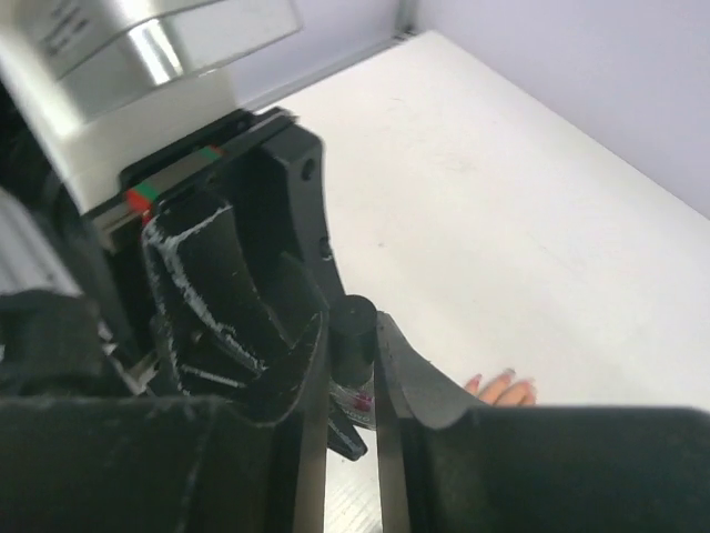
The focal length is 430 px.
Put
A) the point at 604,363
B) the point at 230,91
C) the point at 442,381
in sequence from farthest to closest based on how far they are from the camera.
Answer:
1. the point at 604,363
2. the point at 230,91
3. the point at 442,381

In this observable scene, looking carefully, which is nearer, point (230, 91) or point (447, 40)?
point (230, 91)

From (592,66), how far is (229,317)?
0.730 meters

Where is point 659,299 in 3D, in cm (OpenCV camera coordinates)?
(39.7, 3.5, 56.1)

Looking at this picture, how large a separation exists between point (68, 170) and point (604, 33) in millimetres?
738

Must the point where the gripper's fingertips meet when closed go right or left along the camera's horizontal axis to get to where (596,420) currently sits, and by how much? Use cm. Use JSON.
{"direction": "right", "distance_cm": 2.0}

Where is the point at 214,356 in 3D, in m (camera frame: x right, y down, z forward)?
(-0.052, 0.031, 0.159)

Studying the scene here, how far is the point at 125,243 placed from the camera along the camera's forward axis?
0.385ft

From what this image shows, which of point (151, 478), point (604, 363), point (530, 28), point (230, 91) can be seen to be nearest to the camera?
point (151, 478)

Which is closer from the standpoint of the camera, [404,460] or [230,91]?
[404,460]

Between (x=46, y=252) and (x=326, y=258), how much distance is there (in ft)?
1.549

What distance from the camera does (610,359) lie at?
20.03 inches

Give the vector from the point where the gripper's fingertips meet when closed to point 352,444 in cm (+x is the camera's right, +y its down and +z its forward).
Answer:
(0.0, 5.0, 1.9)

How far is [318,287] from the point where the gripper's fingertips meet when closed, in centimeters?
2.1

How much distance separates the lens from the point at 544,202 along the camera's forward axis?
62.3cm

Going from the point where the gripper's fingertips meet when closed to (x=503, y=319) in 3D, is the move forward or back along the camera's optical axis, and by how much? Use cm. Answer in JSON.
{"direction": "forward", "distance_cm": 37.0}

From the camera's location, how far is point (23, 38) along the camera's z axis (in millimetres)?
89

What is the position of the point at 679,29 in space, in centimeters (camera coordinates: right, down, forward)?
(41.7, -31.2, 55.4)

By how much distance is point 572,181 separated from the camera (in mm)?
651

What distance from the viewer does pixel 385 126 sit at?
0.665 metres

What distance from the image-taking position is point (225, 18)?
0.080 meters

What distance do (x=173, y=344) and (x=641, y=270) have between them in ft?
2.055

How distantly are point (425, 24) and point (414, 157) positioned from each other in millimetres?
361

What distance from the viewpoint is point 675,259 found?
23.58 inches

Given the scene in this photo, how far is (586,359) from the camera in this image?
0.505m

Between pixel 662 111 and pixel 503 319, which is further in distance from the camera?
pixel 662 111

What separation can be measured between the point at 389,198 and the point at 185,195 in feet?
1.618
